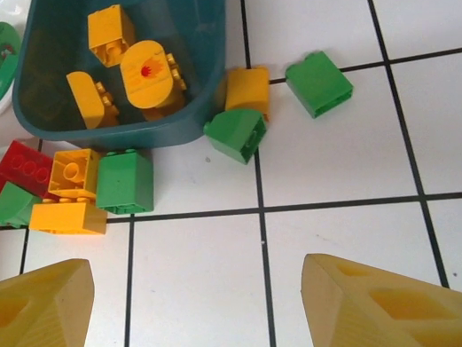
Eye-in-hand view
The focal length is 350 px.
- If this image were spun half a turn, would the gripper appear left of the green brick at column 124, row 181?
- yes
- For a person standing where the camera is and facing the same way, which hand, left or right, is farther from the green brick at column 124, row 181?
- right
